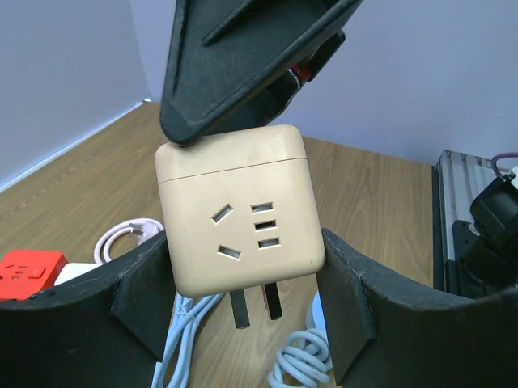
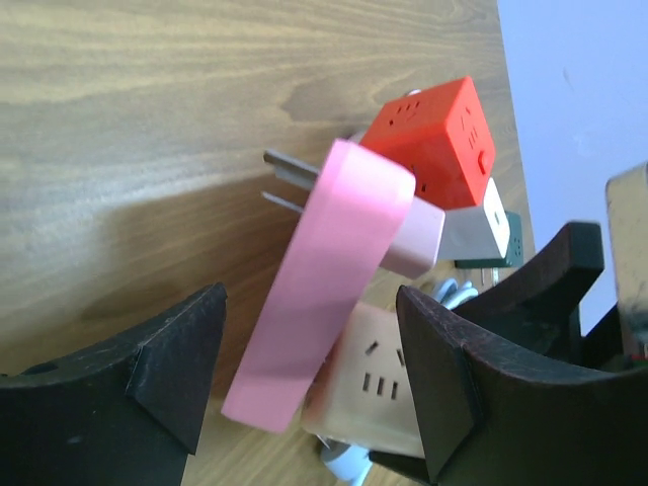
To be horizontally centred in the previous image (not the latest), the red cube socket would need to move right.
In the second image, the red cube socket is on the right.
